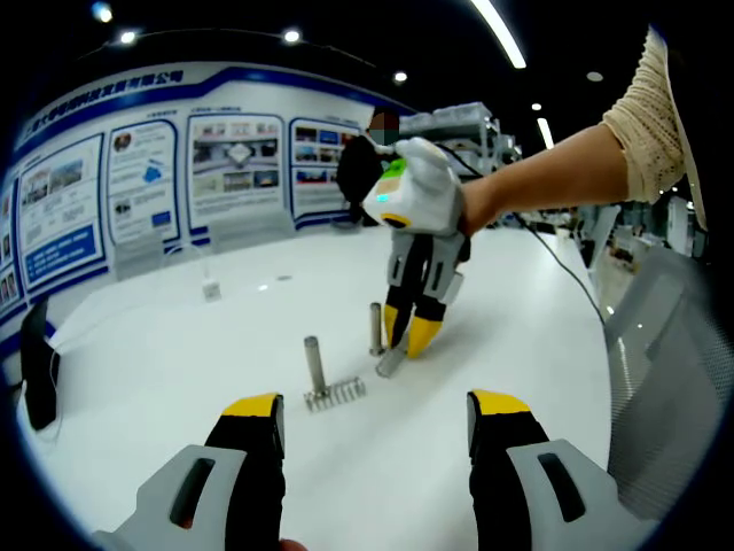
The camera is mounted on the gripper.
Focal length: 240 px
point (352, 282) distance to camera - 1.6 ft
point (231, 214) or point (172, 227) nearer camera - point (172, 227)
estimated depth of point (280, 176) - 6.6 ft
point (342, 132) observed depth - 7.6 ft
